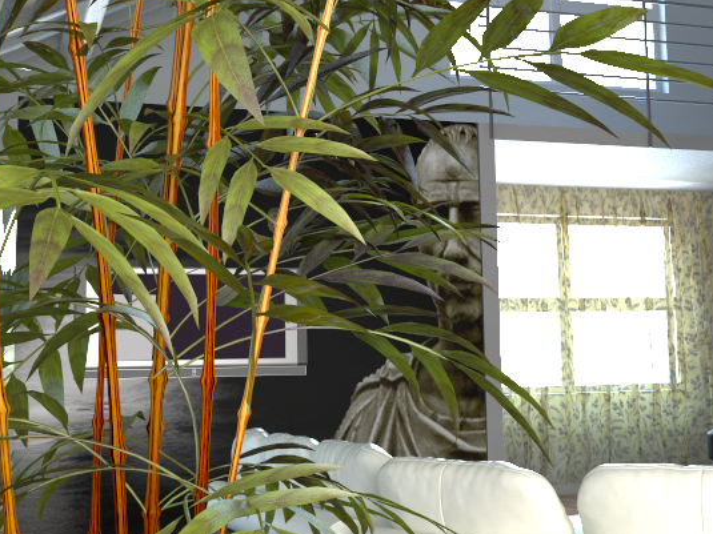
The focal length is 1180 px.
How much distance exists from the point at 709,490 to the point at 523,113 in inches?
311

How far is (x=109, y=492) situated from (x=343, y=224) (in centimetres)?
597

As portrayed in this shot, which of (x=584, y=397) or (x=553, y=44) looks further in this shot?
(x=584, y=397)

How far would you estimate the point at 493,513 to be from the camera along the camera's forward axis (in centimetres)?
219

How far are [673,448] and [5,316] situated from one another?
1440cm

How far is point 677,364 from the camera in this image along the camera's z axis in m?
20.4

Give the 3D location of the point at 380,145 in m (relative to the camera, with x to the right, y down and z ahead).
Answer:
(0.03, -0.13, 1.29)

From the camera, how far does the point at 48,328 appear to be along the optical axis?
6.77 metres

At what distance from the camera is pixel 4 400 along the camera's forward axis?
124 centimetres

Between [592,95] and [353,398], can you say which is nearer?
[592,95]

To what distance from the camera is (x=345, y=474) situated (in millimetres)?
2713

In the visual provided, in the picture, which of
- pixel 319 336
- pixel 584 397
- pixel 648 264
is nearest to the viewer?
pixel 319 336

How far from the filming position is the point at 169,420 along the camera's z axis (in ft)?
22.7

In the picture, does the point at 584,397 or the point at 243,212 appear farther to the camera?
the point at 584,397

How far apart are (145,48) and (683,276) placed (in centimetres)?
1547

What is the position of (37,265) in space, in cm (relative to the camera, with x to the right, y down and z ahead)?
(-25, 0, 94)

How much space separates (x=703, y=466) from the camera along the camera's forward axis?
1.99 metres

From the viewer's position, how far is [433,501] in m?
2.31

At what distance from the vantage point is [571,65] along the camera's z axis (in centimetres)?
998

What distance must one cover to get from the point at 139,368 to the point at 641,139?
3.71 m

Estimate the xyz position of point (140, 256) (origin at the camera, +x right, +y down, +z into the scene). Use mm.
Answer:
(-291, -15, 1621)

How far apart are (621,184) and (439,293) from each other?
9.18 ft

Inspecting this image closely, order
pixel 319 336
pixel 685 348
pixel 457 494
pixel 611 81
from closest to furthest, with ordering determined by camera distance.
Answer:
pixel 457 494 → pixel 319 336 → pixel 611 81 → pixel 685 348
